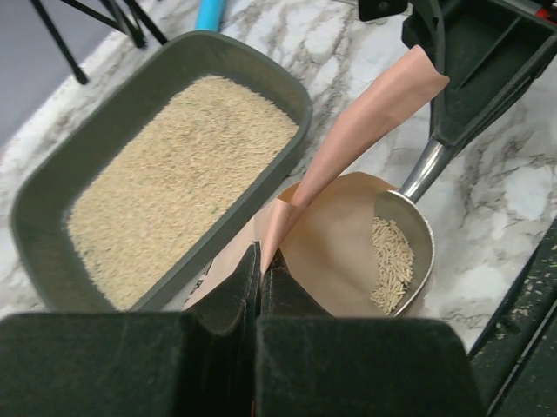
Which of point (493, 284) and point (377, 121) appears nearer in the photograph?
point (377, 121)

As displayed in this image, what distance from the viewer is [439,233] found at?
12.93 inches

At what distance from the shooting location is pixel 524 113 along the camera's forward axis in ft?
1.14

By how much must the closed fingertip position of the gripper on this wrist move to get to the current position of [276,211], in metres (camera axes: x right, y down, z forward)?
(0.005, -0.019, -0.033)

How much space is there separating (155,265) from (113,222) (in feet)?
0.31

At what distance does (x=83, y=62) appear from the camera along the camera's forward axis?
591mm

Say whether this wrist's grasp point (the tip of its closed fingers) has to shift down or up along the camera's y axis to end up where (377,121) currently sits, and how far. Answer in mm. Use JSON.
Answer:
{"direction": "up", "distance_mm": 47}

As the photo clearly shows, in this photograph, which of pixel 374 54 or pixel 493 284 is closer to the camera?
pixel 493 284

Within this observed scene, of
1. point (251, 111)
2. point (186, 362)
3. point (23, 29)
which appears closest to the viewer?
point (186, 362)

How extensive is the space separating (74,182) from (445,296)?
0.47 metres

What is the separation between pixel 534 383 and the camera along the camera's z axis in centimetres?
26.9

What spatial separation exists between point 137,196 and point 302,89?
247mm

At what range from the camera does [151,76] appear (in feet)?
1.48

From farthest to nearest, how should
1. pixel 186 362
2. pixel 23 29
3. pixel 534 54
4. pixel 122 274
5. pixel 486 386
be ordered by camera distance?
pixel 23 29 > pixel 122 274 > pixel 486 386 > pixel 534 54 > pixel 186 362

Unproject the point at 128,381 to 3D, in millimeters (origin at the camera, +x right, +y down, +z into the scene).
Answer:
(-14, 15, 30)

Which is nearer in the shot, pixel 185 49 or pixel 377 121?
pixel 377 121

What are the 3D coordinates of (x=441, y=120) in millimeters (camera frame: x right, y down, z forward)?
(95, -55, 200)

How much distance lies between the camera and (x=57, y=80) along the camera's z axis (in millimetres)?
584

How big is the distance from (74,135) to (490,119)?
1.485 ft

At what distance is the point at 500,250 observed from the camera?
1.012ft

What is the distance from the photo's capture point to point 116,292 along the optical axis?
39.7 cm

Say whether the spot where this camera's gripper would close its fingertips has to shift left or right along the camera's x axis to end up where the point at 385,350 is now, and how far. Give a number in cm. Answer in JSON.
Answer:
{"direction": "right", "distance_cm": 1.6}

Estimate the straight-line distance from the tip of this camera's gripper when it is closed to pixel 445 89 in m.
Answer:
0.15

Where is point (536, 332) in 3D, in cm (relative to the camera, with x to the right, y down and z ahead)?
(22.2, 10.4, 29.2)

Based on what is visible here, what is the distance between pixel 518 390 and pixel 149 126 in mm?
503

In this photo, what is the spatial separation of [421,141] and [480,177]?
7.0 centimetres

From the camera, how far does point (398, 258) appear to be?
0.674ft
